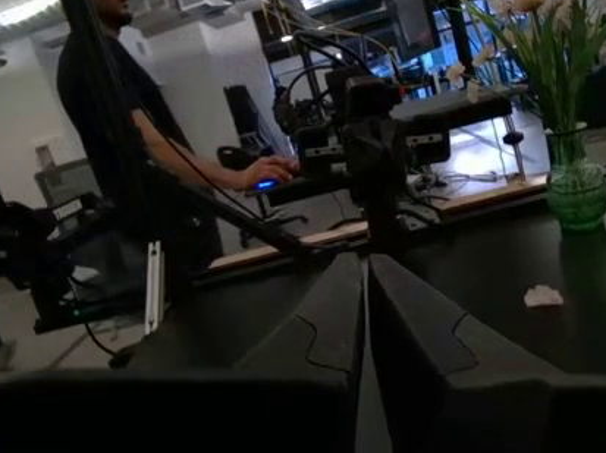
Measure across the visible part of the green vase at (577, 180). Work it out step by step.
Real size ≈ 13.0 cm
Edges: (576, 129), (578, 230)
Size in pixels = √((578 - 576)² + (230 - 129)²) = 101 px
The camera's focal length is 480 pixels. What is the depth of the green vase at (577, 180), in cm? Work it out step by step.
Depth = focal length · real size / size in pixels = 480 · 13.0 / 101 = 61.8 cm
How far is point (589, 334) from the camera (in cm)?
40.8
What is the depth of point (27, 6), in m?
4.545
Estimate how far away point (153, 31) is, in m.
5.528
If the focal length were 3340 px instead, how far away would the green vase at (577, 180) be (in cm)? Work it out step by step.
Depth = focal length · real size / size in pixels = 3340 · 13.0 / 101 = 429.9 cm
